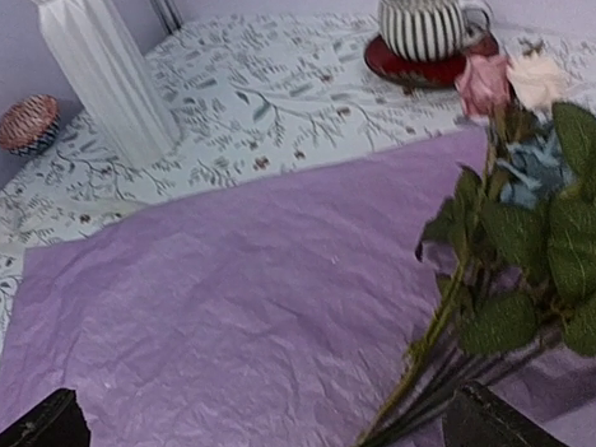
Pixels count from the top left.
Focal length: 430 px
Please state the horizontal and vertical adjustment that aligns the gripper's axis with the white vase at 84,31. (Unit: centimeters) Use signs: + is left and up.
+16.8, +7.0

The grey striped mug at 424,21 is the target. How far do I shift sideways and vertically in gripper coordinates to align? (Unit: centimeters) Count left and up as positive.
-16.8, +7.8

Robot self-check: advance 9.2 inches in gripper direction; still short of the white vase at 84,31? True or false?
True

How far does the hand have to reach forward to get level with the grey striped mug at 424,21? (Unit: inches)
14.7

